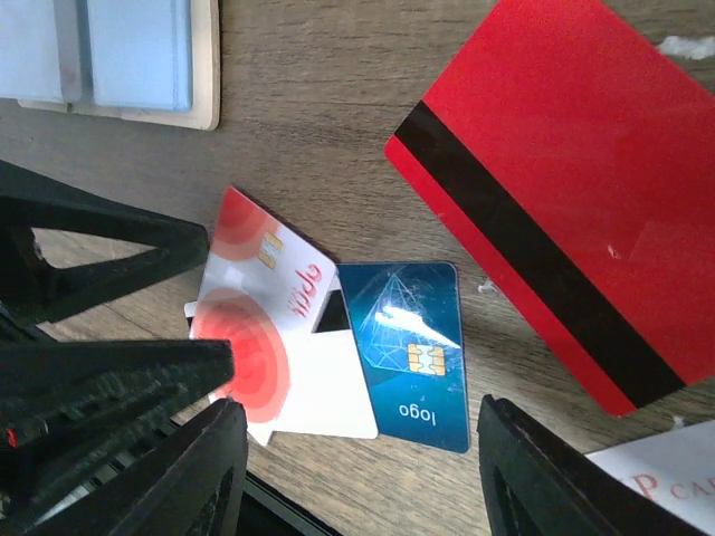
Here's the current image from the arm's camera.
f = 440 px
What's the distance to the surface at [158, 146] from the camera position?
6.9 in.
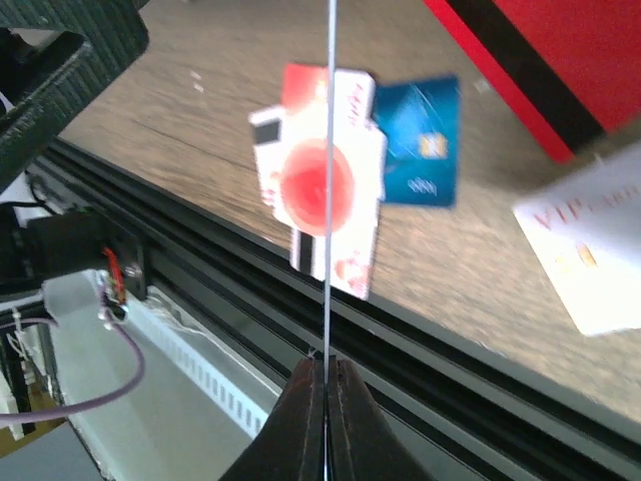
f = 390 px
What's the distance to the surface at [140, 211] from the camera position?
14.1 in.
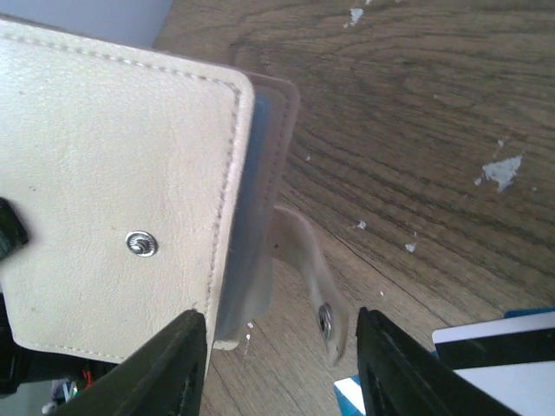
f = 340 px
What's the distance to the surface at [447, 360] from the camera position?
6.4 in.
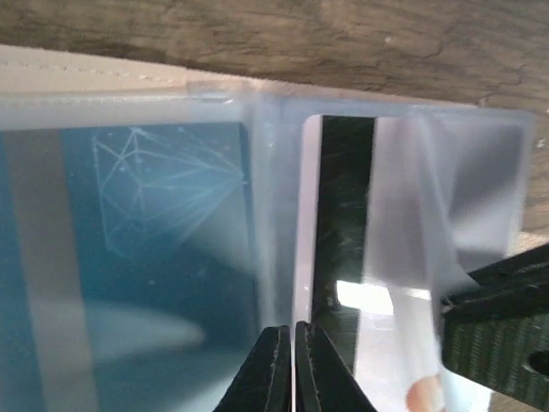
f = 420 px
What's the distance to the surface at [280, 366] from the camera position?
2.9 in.
